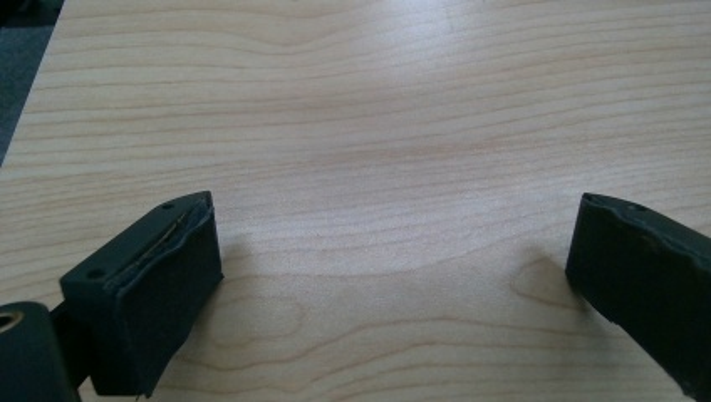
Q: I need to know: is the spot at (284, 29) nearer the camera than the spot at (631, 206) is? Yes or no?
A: No.
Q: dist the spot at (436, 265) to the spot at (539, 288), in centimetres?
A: 3
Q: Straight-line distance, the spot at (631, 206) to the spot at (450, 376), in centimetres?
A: 5
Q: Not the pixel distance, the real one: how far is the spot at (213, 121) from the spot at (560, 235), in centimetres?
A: 11
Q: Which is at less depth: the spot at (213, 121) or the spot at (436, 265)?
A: spot at (436, 265)
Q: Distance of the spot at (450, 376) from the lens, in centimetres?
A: 9
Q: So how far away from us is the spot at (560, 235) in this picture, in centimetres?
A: 10
